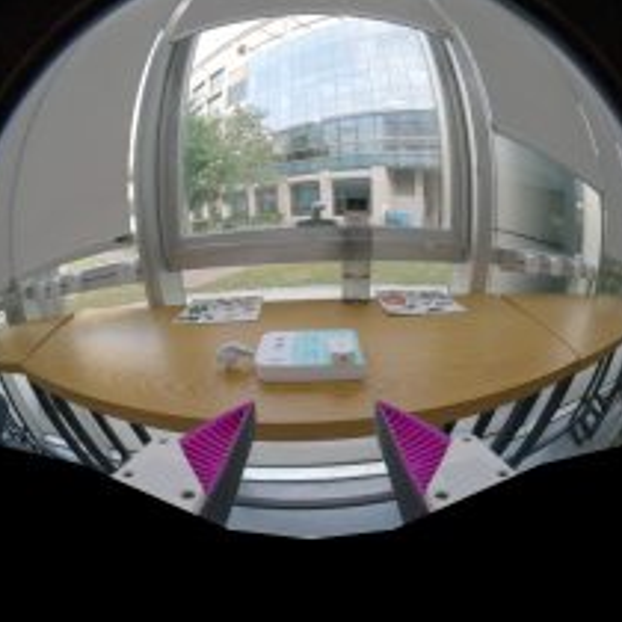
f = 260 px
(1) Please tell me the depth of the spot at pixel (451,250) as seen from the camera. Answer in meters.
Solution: 0.671 meters.
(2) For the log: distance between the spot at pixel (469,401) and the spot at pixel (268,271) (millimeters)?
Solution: 733 millimeters.
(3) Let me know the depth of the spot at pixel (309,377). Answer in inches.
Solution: 14.3 inches.
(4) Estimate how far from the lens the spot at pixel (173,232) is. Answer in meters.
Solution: 0.671 meters.
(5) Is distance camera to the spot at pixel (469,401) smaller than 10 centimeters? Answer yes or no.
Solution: No.
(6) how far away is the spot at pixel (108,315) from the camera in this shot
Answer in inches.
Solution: 24.4 inches.
